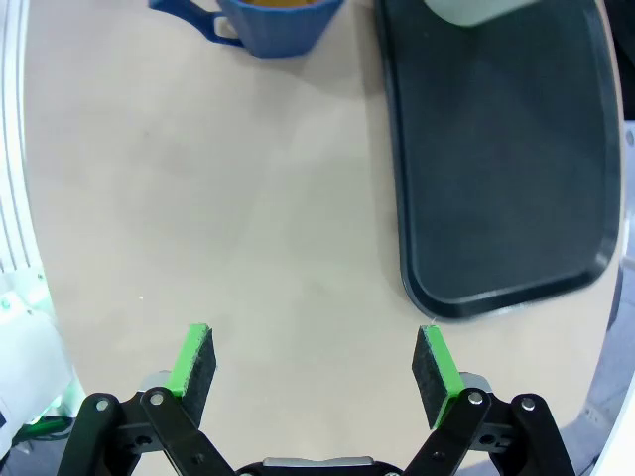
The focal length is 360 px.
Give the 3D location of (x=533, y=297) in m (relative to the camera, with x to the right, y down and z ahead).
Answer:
(0.206, 0.048, 0.299)

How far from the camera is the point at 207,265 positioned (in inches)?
10.45

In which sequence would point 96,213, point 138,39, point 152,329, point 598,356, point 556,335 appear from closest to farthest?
point 138,39 → point 96,213 → point 152,329 → point 556,335 → point 598,356

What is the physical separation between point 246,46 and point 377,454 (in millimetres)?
396

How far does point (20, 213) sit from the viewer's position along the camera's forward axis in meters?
0.361

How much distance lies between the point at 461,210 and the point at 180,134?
0.226 m

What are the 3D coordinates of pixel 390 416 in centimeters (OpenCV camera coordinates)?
(7.2, 16.9, 32.6)

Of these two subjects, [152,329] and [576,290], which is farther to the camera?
[576,290]

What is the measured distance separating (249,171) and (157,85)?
0.097 m

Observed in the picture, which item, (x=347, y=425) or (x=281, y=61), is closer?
(x=281, y=61)

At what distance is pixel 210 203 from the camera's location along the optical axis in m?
0.254

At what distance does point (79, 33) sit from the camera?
204 mm

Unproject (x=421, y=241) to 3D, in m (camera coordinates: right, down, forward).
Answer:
(0.082, -0.005, 0.278)

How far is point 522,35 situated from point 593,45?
0.111 metres

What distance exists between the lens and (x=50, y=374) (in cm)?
36.0

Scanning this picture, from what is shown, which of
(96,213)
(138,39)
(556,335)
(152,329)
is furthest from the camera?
(556,335)

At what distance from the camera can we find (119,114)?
228mm

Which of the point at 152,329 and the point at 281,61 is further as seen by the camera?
the point at 152,329

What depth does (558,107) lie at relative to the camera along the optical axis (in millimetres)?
263

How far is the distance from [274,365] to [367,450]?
0.151 metres

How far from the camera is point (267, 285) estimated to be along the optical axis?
0.902 ft

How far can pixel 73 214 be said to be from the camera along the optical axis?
242 millimetres

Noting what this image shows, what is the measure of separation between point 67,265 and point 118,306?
5.8cm
